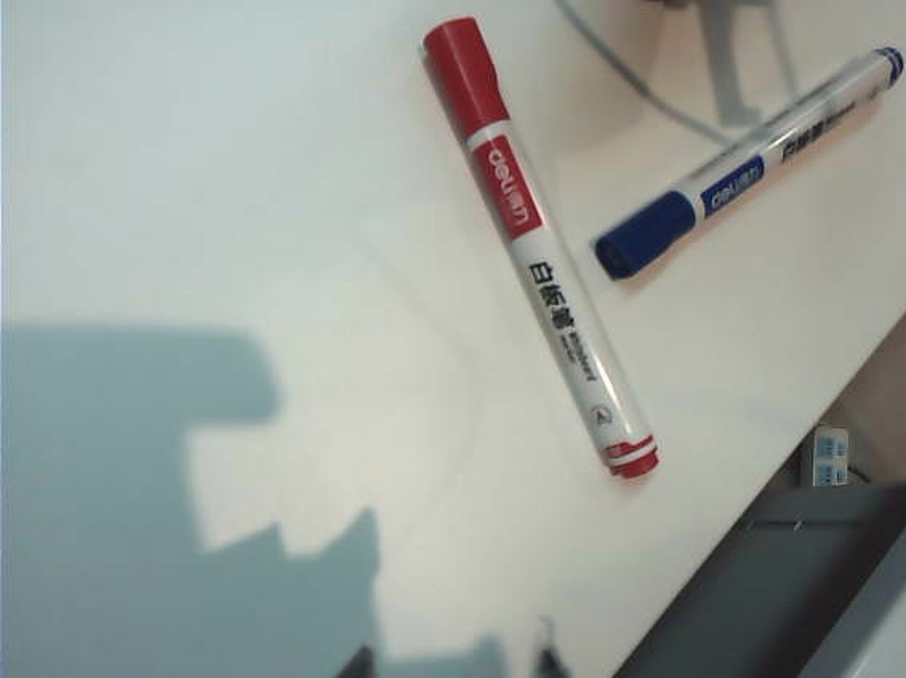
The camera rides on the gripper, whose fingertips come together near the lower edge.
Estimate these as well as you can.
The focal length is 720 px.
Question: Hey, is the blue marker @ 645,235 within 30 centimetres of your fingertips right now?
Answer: Yes.

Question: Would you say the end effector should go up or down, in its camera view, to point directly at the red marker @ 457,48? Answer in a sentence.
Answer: Go up.

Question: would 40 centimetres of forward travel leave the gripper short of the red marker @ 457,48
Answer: No.

